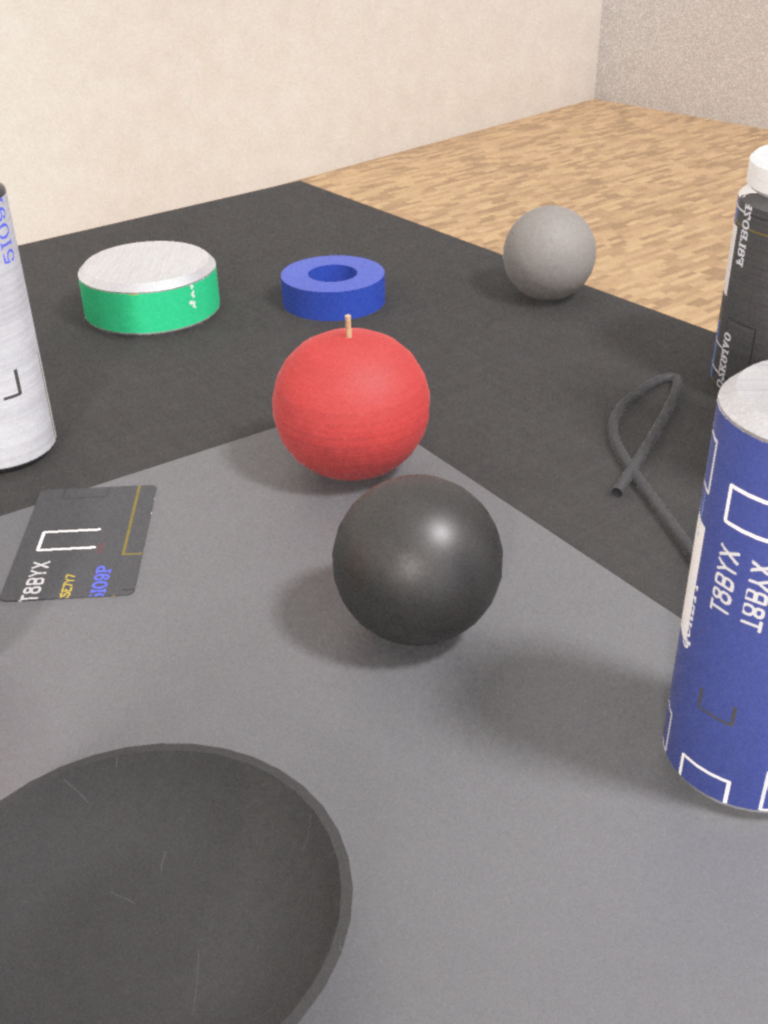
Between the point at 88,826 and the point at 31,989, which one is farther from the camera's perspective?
the point at 88,826

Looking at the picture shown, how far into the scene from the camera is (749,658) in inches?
12.09

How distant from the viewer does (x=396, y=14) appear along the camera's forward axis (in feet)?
10.677

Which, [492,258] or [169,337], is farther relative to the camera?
[492,258]

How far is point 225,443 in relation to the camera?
553mm

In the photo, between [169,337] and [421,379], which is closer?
[421,379]

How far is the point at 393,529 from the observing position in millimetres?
376

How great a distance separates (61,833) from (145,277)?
0.413m

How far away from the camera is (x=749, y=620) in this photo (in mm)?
301

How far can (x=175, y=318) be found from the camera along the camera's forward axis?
663 mm

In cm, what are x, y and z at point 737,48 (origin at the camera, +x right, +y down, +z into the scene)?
(116.8, -153.1, 360.4)

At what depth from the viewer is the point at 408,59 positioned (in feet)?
11.005

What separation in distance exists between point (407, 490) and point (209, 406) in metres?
0.233

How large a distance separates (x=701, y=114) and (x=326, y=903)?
3957 mm

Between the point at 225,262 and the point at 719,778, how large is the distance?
1.835ft

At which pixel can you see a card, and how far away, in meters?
[81,544], 0.472 meters

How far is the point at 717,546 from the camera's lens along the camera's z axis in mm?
302

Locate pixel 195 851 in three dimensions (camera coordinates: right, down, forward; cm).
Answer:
(-5.6, 10.1, 32.5)
